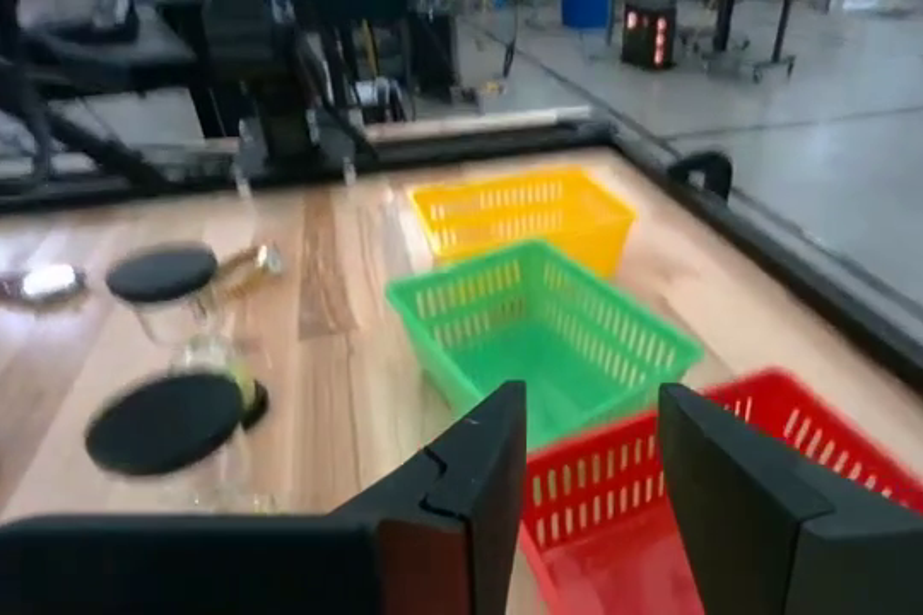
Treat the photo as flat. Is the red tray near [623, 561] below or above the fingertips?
below

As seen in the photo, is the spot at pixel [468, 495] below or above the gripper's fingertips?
below

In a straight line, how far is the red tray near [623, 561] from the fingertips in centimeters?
16.7

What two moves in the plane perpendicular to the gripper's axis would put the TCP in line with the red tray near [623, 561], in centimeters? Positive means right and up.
2.6, -13.4

